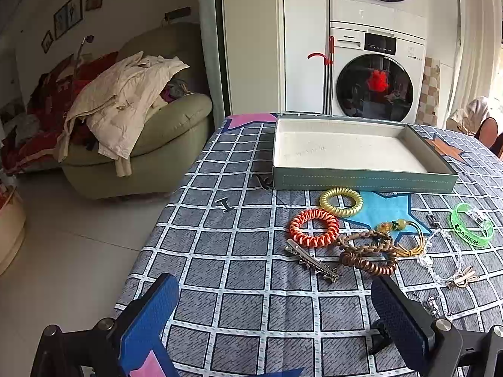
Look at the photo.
> Judging by the image, which way, down or up, should the orange coil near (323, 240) go to reach the tray near (319, 152)?
up
> The orange coil narrower than 40 millimeters? Answer yes or no.
no
> which direction in depth does the tray near (319, 152) travel to get to the orange coil: farther from the camera or closer to it?
closer
